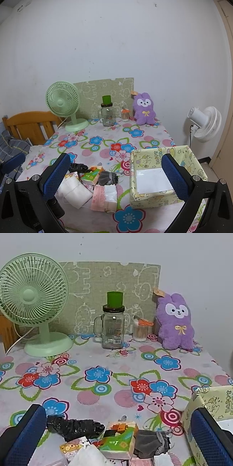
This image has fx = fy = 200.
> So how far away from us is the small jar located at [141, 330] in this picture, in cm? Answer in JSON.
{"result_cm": 72.1}
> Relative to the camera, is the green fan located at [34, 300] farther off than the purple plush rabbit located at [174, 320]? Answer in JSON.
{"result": false}
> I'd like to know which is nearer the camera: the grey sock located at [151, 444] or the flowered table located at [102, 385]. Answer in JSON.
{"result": "grey sock"}
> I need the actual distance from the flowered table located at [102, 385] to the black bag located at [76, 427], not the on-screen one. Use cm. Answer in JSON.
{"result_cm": 17.2}
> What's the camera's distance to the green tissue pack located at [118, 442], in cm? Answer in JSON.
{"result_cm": 30.2}
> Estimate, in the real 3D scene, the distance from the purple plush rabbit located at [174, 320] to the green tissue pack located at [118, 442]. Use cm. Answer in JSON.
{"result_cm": 49.6}
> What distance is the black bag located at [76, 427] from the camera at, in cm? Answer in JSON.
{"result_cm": 33.3}
